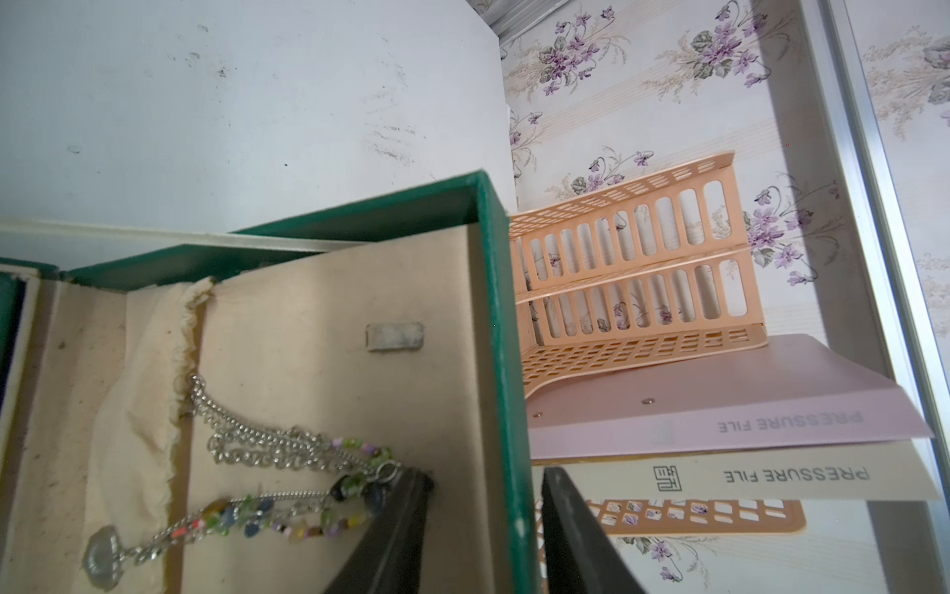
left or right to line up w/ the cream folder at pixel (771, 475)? Right
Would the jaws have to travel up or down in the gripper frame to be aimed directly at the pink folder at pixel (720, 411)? Down
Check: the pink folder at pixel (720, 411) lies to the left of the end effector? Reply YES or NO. NO
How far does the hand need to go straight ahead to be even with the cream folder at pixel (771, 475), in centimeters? 5.1 cm
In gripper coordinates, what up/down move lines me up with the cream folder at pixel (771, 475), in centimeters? 6.3 cm down
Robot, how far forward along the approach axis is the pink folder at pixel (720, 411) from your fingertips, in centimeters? 7.5 cm
